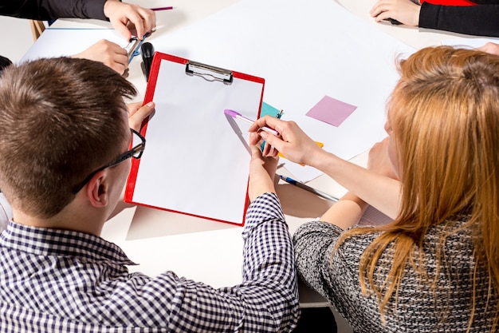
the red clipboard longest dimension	0.27m
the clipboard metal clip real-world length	0.09m
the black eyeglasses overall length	0.15m
